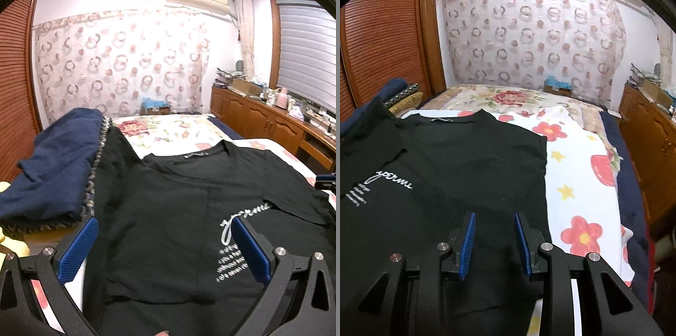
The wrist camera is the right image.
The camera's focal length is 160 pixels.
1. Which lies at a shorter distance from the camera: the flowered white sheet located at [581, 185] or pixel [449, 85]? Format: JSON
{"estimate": "flowered white sheet located at [581, 185]"}
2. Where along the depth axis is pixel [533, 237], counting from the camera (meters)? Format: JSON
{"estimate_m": 0.084}
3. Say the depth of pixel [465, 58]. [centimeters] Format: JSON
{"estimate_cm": 171.3}
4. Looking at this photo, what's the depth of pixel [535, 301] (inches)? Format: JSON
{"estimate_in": 3.6}
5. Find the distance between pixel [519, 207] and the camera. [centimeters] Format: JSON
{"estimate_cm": 15.8}
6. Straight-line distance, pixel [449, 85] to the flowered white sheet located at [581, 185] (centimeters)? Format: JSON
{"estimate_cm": 242.2}
